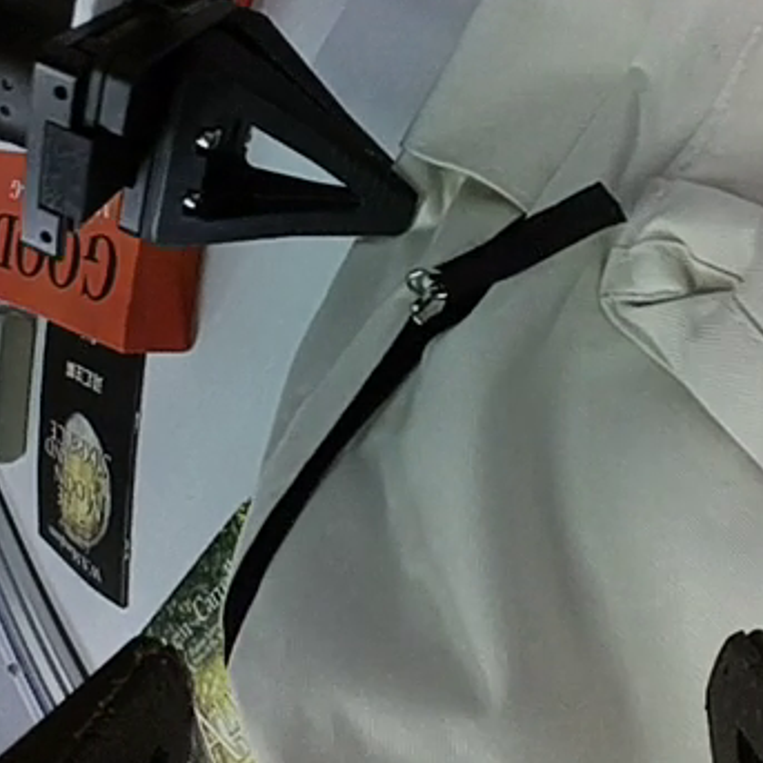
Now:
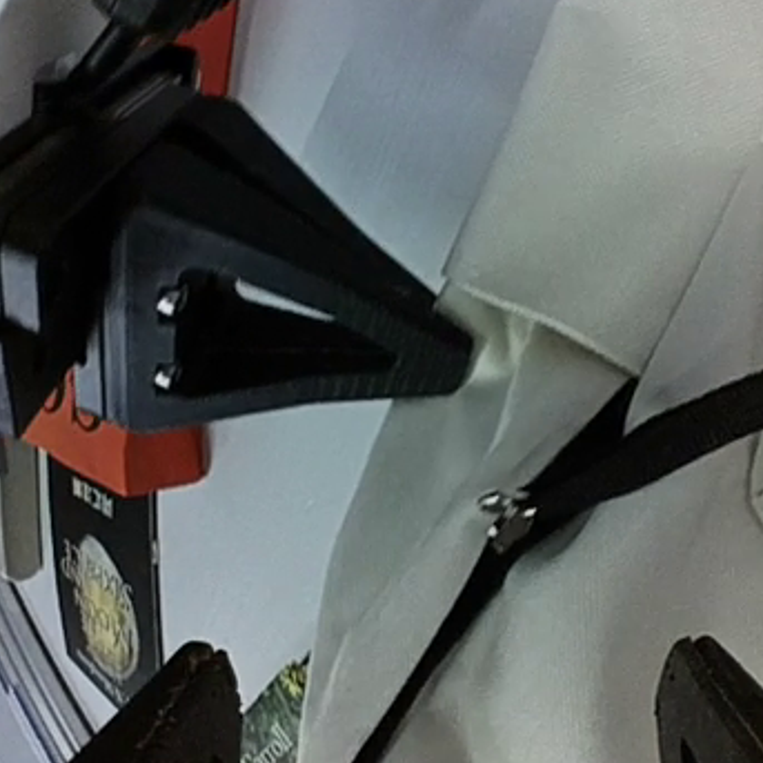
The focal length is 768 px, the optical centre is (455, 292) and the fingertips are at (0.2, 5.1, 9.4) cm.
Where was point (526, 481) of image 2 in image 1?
[440, 263]
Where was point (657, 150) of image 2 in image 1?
[557, 70]
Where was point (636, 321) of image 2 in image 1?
[528, 178]
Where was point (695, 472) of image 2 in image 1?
[559, 265]
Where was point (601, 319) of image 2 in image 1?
[506, 174]
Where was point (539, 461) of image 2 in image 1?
[452, 256]
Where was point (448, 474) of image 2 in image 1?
[388, 285]
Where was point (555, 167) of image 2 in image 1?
[485, 77]
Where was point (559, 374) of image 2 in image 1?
[474, 215]
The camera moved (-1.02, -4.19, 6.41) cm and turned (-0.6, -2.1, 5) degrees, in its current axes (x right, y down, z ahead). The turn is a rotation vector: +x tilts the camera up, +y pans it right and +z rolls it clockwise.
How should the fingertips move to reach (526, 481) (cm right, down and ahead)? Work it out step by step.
Match in image 1: (440, 263)
Lens distortion: small
Without the rotation = (440, 263) rotated by (0.6, 2.1, -5) degrees = (465, 255)
Shift in y = 255 - 481 = -226 px
Pixels from centre = 255 - 292 = -37 px
Depth = (focal length * move down - pixels from centre * move ahead) / shift = (768 * (-4.19) - (-37) * 6.41) / (-226) = (-3217.92 - (-237.17)) / (-226) = -2980.75 / (-226) = 13.2 cm
Right of the camera = (x - centre x) * depth / focal length = (526 - 455) * 13.2 / 768 = 1.2 cm
Down from the camera = (y - centre y) * depth / focal length = (481 - 292) * 13.2 / 768 = 3.2 cm
Offset = (right, down, depth) - fingertips = (1.2, 3.2, 13.2) - (0.2, 5.1, 9.4) = (1.0, -1.9, 3.8) cm
Would closing now pinch that exact spot? no
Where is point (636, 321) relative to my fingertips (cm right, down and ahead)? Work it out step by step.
Match in image 1: (528, 178)
Lens distortion: small
Without the rotation = (528, 178) rotated by (0.6, 2.1, -5) degrees = (546, 162)
Shift in y = 162 - 321 = -159 px
Pixels from centre = 162 - 292 = -130 px
Depth = (focal length * move down - pixels from centre * move ahead) / shift = (768 * (-4.19) - (-130) * 6.41) / (-159) = (-3217.92 - (-833.3)) / (-159) = -2384.62 / (-159) = 15.0 cm
Right of the camera = (x - centre x) * depth / focal length = (636 - 455) * 15.0 / 768 = 3.5 cm
Down from the camera = (y - centre y) * depth / focal length = (321 - 292) * 15.0 / 768 = 0.6 cm
Offset = (right, down, depth) - fingertips = (3.5, 0.6, 15.0) - (0.2, 5.1, 9.4) = (3.3, -4.5, 5.6) cm
Would closing now pinch that exact spot? no
